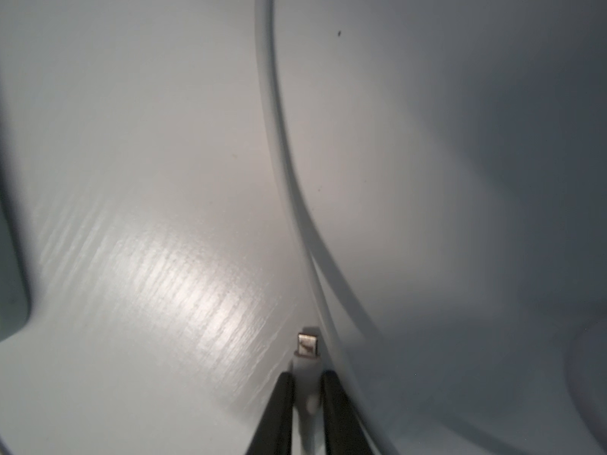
Operator: Work out how far the surface at (82, 322) is from the camera's viewpoint. (in millimetres)
Robot: Approx. 94 millimetres
Operator: What is the depth value of the surface at (377, 403) (millimetres)?
Robot: Approx. 94 millimetres
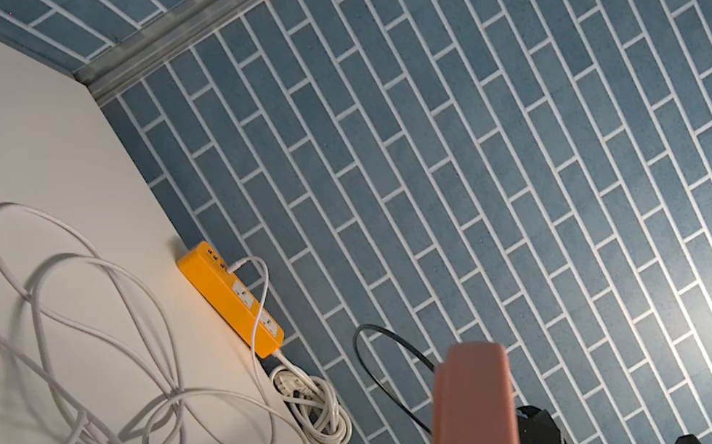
Operator: Work out how far the surface at (195, 33) is from the camera's viewpoint. (in millimetres)
Robot: Approx. 783 millimetres
Operator: What is the depth value of the surface at (61, 170) (millimetres)?
Robot: Approx. 583 millimetres
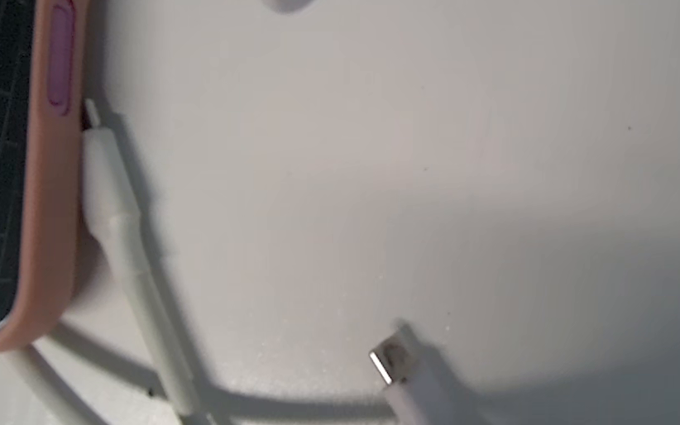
Operator: Work out how far the surface at (370, 156) is from the camera's viewpoint. (in millimetres)
Robot: Approx. 113 millimetres
Operator: What is the depth value of the surface at (663, 391) (millimetres)?
Robot: Approx. 95 millimetres
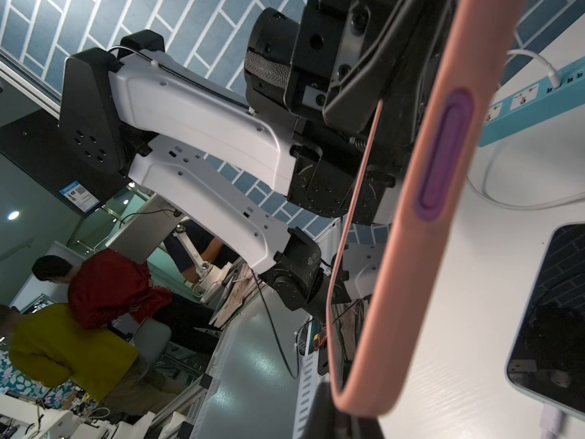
Operator: Work out how far the surface at (423, 301) is from the camera's viewpoint. (in millimetres)
Robot: Approx. 54 millimetres
Operator: What is the depth value of the surface at (156, 340) (millimetres)?
Robot: Approx. 2178 millimetres
